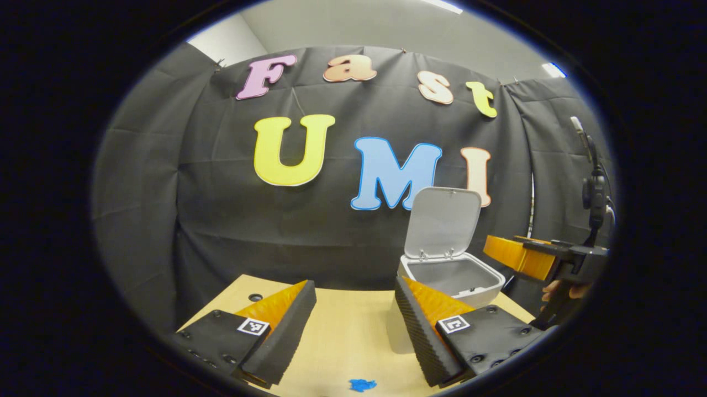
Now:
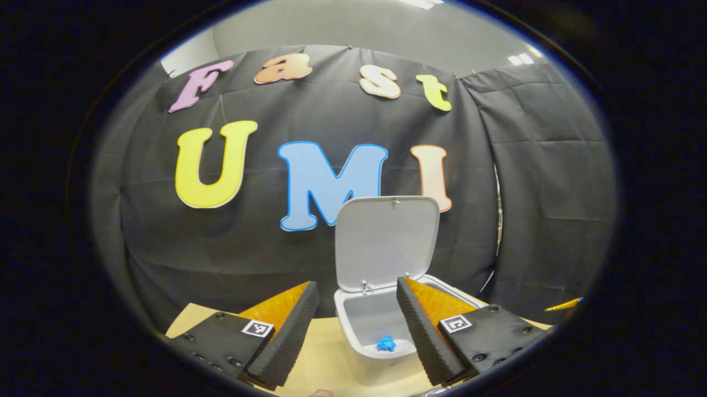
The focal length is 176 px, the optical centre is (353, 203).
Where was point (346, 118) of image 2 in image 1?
[409, 120]
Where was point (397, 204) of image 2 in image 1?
[454, 194]
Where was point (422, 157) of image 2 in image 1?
[470, 158]
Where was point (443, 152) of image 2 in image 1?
[487, 155]
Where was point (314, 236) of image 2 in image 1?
[376, 216]
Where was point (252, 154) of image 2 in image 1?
[330, 143]
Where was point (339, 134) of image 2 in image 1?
[403, 133]
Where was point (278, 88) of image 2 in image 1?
[348, 87]
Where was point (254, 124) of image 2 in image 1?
[332, 119]
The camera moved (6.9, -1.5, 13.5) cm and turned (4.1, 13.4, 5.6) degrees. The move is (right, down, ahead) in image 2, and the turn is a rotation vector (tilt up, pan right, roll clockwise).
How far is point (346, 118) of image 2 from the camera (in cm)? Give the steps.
In image 1: (409, 120)
Lens distortion: too large to triangulate
Depth by eye ≈ 61.2 cm
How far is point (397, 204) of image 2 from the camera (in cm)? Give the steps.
In image 1: (454, 194)
Lens distortion: too large to triangulate
Depth by eye ≈ 29.8 cm
